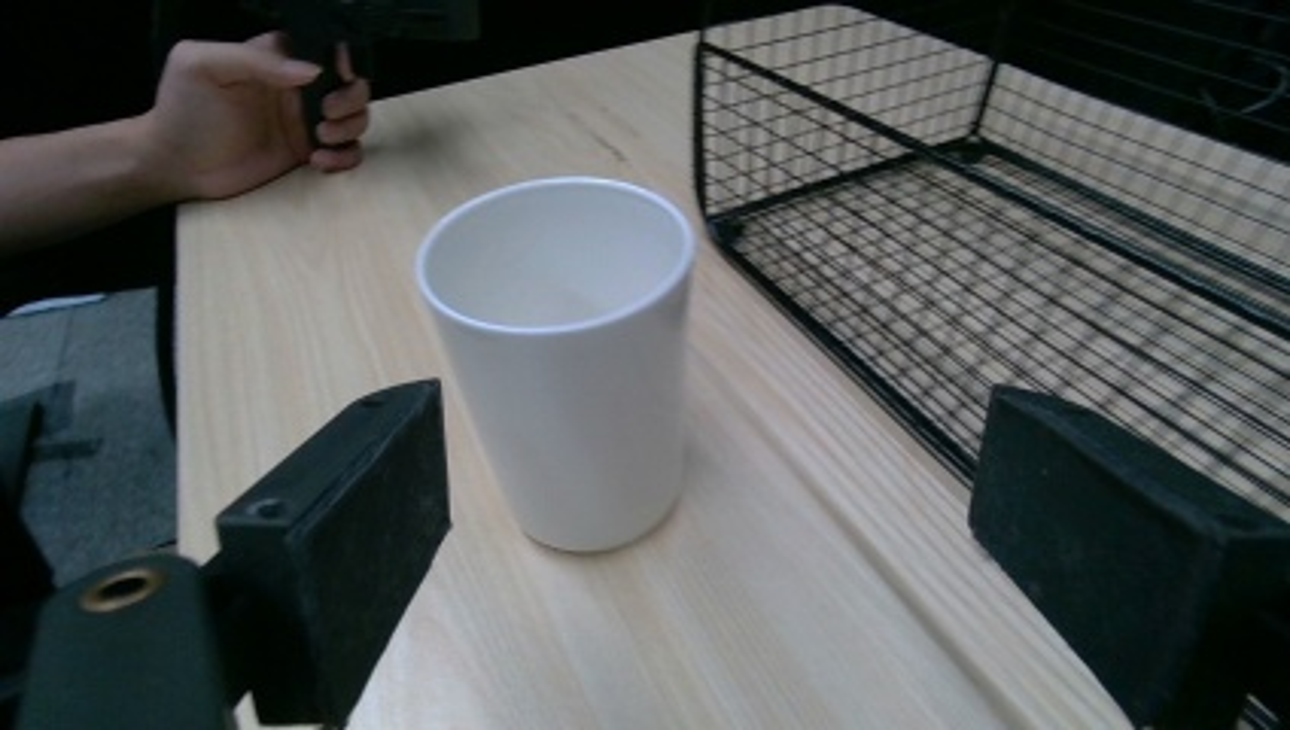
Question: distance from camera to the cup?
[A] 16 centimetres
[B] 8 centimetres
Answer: [A]

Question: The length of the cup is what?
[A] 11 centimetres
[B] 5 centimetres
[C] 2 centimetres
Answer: [A]

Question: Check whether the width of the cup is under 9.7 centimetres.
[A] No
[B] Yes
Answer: [B]

